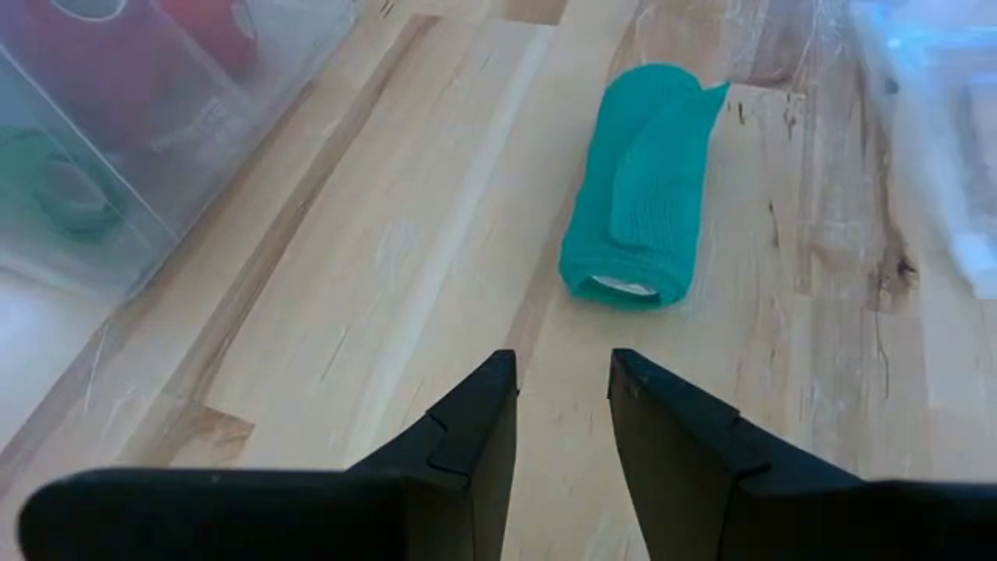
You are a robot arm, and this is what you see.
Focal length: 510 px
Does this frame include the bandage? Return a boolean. true
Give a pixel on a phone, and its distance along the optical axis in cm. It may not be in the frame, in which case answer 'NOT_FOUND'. NOT_FOUND
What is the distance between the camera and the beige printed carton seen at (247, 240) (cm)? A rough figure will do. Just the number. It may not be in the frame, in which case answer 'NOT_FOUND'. NOT_FOUND
